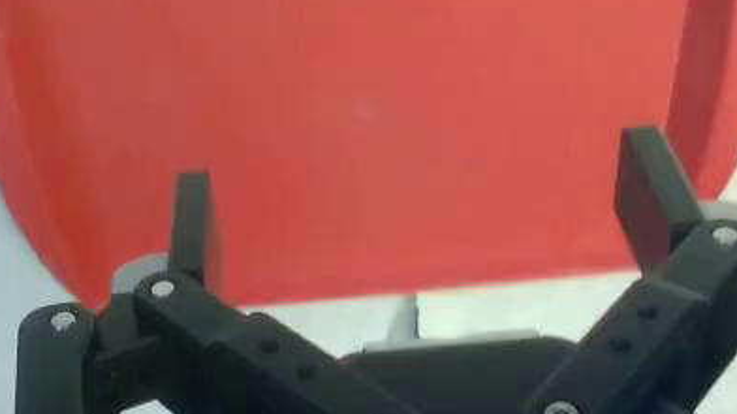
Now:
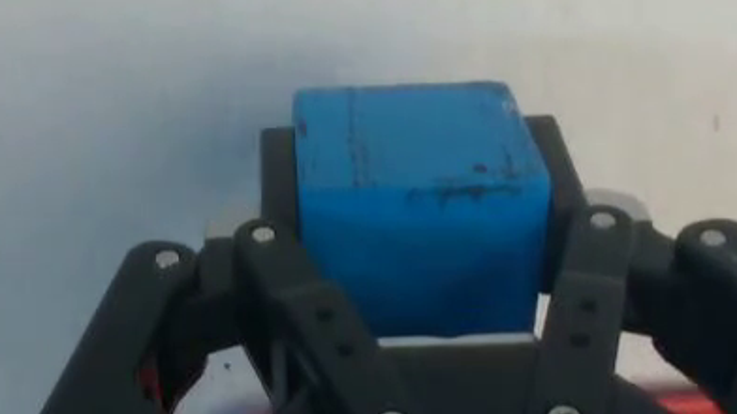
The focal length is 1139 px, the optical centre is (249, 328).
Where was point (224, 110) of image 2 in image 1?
out of view
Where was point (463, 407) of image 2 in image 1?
moved
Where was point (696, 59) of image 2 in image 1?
out of view
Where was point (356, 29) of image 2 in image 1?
out of view
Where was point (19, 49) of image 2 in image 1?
out of view
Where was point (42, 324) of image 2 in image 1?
out of view
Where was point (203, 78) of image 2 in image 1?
out of view
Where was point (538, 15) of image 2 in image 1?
out of view
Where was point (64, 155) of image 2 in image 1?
out of view
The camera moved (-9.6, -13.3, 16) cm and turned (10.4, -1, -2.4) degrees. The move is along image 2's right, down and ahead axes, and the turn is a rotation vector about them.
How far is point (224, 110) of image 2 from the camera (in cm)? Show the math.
Match in image 1: out of view, so can't triangulate
Depth by eye ~ 33.6 cm
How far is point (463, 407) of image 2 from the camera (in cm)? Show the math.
Match in image 1: it moved, so can't triangulate
Depth by eye ~ 14.6 cm
